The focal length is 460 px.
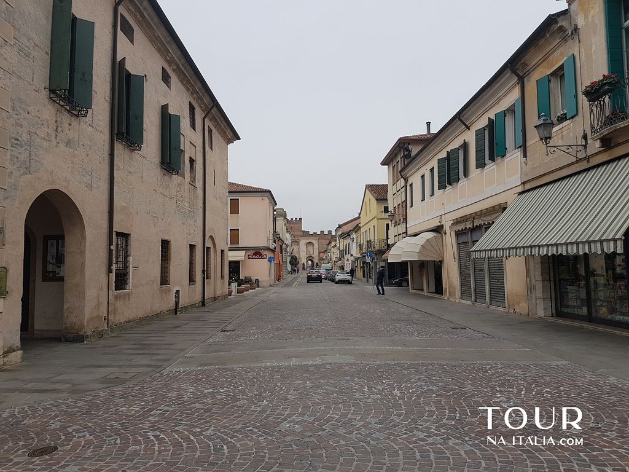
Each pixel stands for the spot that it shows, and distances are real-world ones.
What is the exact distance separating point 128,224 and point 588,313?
1212cm

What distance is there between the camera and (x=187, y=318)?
15266mm

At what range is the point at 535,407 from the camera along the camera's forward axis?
16.8 feet

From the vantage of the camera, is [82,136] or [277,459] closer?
[277,459]

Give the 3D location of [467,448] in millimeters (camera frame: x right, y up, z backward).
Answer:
(1322, -1844, -3980)

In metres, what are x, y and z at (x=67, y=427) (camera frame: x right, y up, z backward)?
(-2.55, -1.98, -4.75)

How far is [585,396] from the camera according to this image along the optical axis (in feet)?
18.1

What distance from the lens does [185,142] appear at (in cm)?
1792

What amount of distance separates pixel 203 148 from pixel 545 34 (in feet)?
45.5

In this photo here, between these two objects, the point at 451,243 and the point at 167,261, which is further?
the point at 451,243

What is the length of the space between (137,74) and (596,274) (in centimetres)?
1334

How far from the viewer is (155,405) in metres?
5.51

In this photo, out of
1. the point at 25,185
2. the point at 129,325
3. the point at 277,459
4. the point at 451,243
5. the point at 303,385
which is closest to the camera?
the point at 277,459

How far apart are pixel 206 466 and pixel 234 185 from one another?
42264 millimetres

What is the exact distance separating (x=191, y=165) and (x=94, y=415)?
49.6 feet

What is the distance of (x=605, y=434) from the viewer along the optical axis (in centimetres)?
425

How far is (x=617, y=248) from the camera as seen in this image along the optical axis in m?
7.87

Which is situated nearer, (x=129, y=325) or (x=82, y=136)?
(x=82, y=136)

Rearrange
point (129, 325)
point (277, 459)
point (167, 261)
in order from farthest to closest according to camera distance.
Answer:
1. point (167, 261)
2. point (129, 325)
3. point (277, 459)

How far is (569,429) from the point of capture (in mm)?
4426

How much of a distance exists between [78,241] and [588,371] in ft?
32.7

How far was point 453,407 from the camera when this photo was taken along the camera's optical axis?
5.18 m

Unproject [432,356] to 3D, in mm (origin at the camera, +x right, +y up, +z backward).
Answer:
(2111, -2155, -8203)
